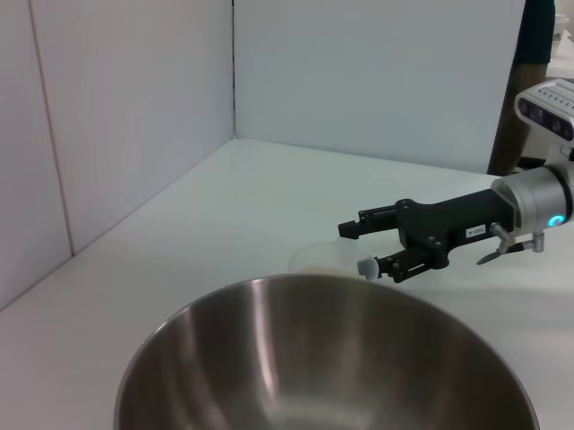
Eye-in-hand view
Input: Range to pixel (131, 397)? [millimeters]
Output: Maybe 304 millimeters.
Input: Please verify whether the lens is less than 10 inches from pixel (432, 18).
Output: no
